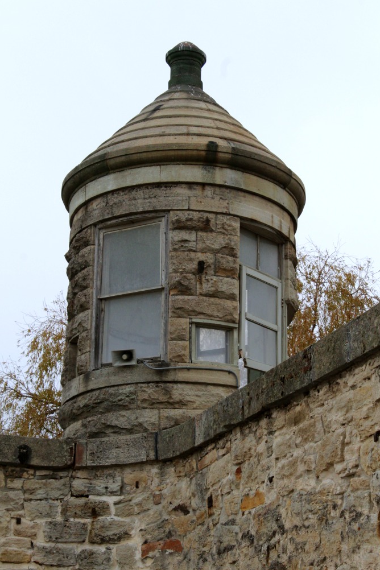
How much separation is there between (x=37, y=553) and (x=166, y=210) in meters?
3.04

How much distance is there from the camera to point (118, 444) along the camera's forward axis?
26.0 feet

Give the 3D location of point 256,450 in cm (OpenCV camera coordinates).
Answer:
(43, 107, 651)

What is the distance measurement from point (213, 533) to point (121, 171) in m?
3.48

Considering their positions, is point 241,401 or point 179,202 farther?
point 179,202

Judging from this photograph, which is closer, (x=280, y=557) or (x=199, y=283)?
(x=280, y=557)

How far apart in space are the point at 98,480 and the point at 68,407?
962 mm

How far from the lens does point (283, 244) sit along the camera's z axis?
9275 mm

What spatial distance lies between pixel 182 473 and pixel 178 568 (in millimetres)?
697

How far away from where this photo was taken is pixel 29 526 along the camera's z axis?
299 inches

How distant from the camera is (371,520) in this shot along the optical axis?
5056mm

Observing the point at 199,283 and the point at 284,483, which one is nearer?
the point at 284,483

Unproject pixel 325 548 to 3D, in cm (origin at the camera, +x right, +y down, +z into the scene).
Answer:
(73, 142, 544)

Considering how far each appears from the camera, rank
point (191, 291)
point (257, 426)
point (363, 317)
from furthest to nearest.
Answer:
point (191, 291)
point (257, 426)
point (363, 317)

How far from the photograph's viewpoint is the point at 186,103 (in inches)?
379

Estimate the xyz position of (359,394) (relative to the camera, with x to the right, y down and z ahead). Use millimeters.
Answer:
(906, 586, 5405)

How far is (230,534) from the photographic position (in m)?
6.64

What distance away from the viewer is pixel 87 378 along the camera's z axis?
8.50 metres

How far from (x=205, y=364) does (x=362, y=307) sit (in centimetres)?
872

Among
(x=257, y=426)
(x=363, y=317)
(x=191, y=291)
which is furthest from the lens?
(x=191, y=291)

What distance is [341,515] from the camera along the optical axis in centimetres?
534

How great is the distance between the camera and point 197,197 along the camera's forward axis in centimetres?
872

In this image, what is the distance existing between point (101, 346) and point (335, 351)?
3441 mm
